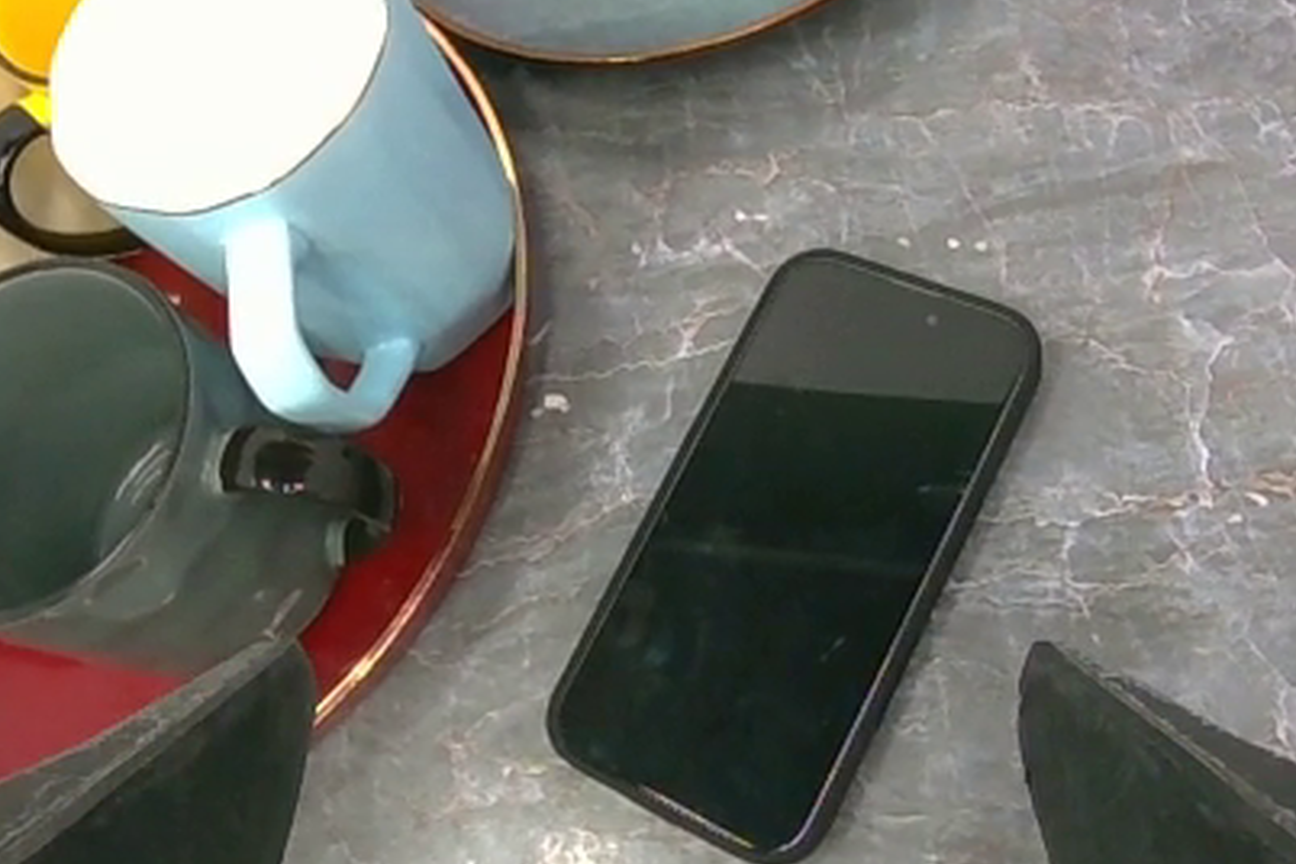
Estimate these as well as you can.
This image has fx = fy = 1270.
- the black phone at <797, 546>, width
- Roughly 75 mm
